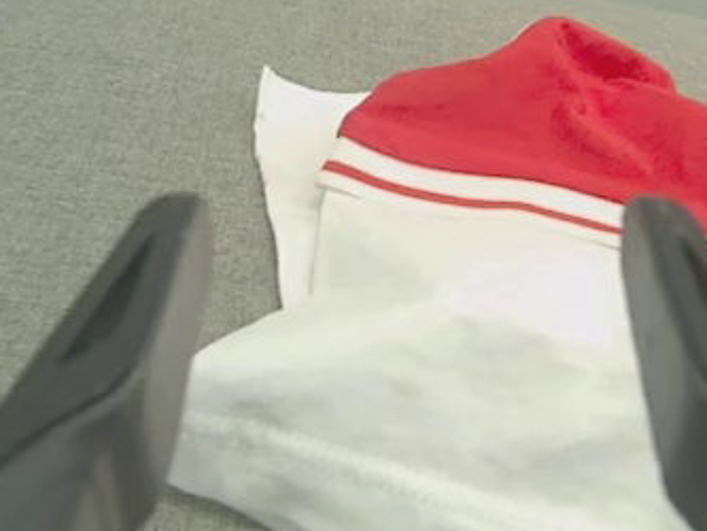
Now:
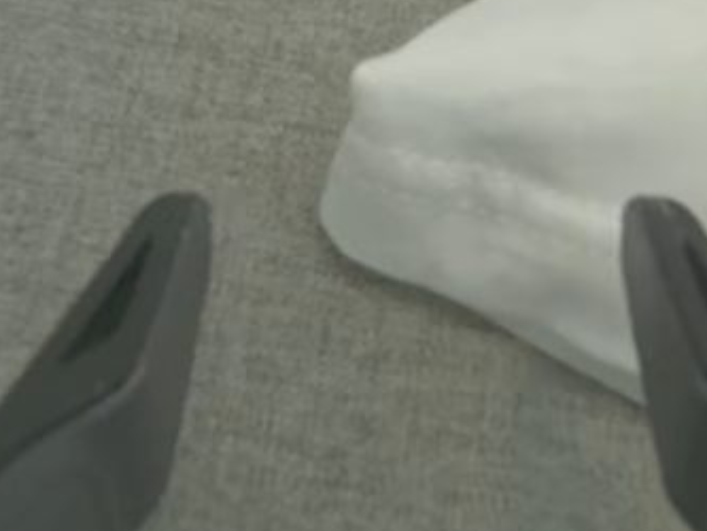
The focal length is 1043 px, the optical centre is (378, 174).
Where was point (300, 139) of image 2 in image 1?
hidden
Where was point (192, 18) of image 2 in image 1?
hidden
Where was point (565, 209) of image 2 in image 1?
[289, 441]
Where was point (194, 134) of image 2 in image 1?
hidden
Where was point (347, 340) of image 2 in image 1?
out of view
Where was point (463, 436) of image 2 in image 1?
out of view
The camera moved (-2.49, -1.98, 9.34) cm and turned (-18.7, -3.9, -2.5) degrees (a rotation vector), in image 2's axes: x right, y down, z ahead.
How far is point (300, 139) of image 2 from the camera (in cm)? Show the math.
Same point in image 1: hidden, so can't triangulate
Estimated depth ~ 14.0 cm
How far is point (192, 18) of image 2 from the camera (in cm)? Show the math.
Same point in image 1: hidden, so can't triangulate
Estimated depth ~ 15.0 cm
